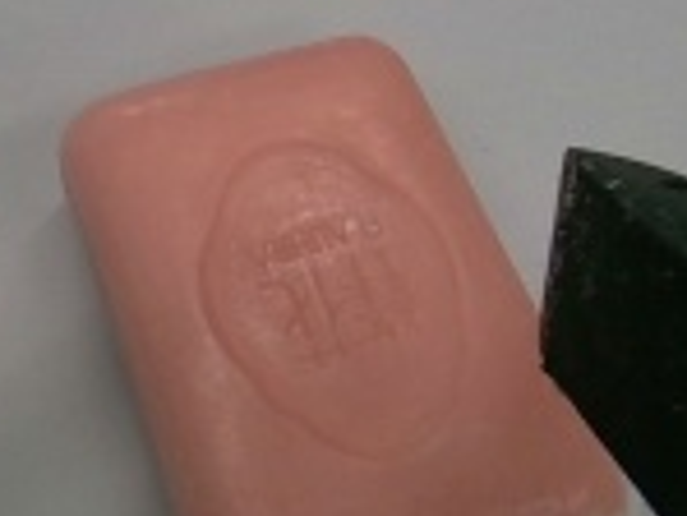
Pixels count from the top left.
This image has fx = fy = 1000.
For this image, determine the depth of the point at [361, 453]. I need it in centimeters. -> About 12.5 cm.
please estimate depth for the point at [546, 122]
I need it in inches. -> About 7.2 in.
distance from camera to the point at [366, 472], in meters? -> About 0.125 m.
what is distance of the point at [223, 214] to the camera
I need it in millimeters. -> About 133 mm.
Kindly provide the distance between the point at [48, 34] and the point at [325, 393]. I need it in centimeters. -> About 8.5 cm.
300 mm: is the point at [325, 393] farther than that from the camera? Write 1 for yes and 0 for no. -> 0
